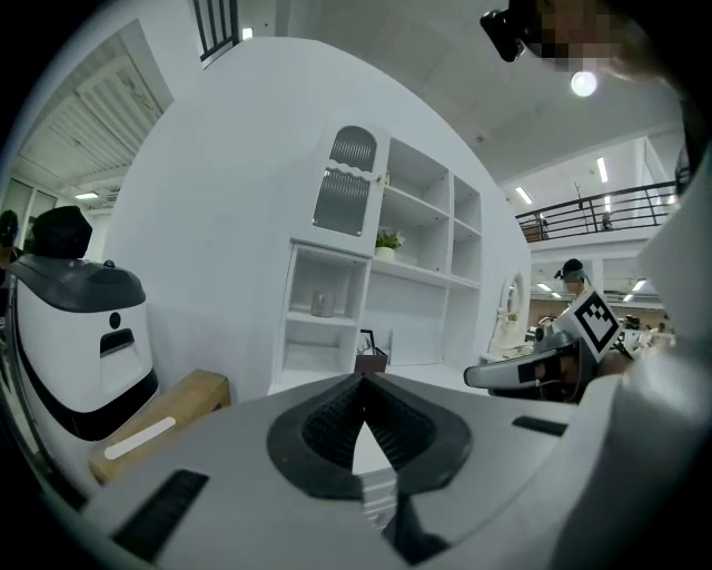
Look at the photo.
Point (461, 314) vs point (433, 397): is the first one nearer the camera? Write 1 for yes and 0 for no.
0
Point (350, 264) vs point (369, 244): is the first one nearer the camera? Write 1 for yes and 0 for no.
0
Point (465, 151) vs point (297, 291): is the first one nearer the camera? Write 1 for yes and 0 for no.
0
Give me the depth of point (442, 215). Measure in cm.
75.6 centimetres
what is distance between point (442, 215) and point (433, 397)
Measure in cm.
88.8 centimetres
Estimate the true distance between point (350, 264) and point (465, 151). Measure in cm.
171.9 centimetres
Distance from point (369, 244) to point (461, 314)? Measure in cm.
75.9 centimetres
